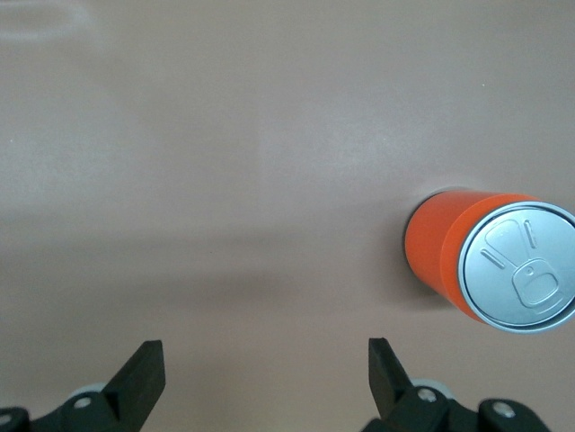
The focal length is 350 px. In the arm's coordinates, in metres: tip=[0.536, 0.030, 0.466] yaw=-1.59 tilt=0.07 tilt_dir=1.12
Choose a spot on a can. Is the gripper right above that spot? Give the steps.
Can: at (496, 252)
Going straight down, the gripper lands at: (298, 227)
Gap right in the picture ≈ 0.245 m
Gap up in the picture ≈ -0.008 m
Picture right, in the arm's axes = (cos(yaw), sin(yaw)) = (cos(-1.59), sin(-1.59)) = (-0.019, -1.000)
Picture up, in the arm's axes = (-sin(yaw), cos(yaw)) = (1.000, -0.019)
Move = gap right · picture right + gap up · picture up = 0.245 · (-0.019, -1.000) + (-0.008) · (1.000, -0.019) = (-0.013, -0.245) m
New position = tip + move = (0.536, 0.030) + (-0.013, -0.245) = (0.523, -0.215) m
Distance to move = √((-0.013)² + (-0.245)²) = 0.245 m
Lined up (within 0.02 m)? 0.245 ≥ 0.02, so no
